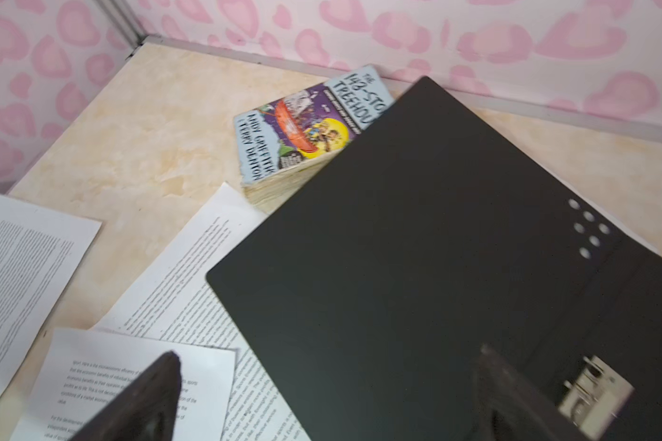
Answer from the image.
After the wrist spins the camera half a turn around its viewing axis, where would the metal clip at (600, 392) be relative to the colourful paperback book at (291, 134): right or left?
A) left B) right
A
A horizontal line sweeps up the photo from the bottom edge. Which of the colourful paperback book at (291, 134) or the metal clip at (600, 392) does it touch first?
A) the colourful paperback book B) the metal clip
B
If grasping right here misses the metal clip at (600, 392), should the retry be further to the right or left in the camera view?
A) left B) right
B
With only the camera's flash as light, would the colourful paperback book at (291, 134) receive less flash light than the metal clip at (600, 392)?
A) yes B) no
A
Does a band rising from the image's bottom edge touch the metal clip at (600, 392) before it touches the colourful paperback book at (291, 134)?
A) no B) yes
B
